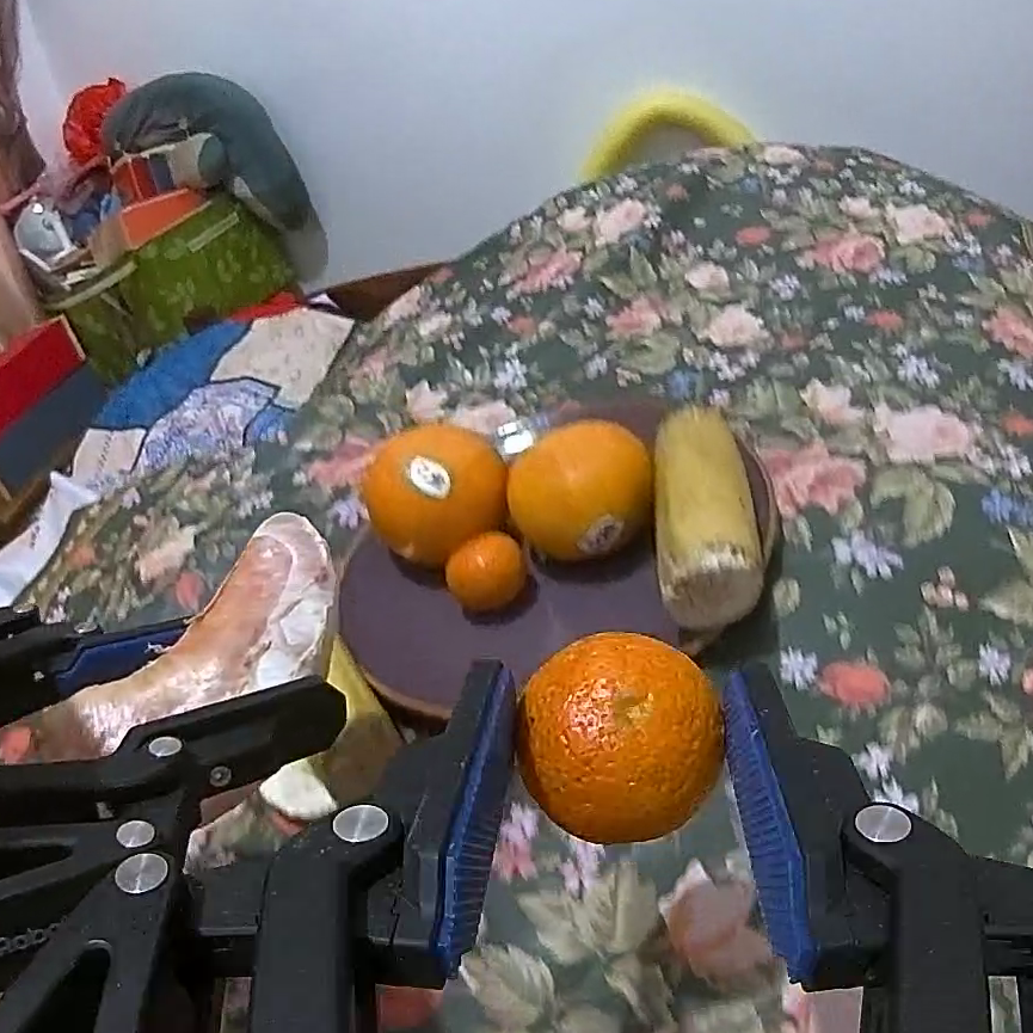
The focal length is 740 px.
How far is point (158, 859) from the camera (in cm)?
6.4
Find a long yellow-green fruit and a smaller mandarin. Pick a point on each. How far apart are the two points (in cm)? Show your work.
Long yellow-green fruit: at (709, 563), depth: about 23.1 cm
Smaller mandarin: at (485, 573), depth: about 29.1 cm
Gap in the image plane: about 8.2 cm
Depth gap = 29.1 - 23.1 = 6.0 cm
Straight-line distance = sqrt(gap in the image plane^2 + depth gap^2) = sqrt(8.2^2 + 6.0^2) = 10.2 cm
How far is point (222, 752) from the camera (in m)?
0.12
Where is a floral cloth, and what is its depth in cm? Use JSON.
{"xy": [1008, 607], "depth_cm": 25.6}
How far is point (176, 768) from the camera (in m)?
0.11
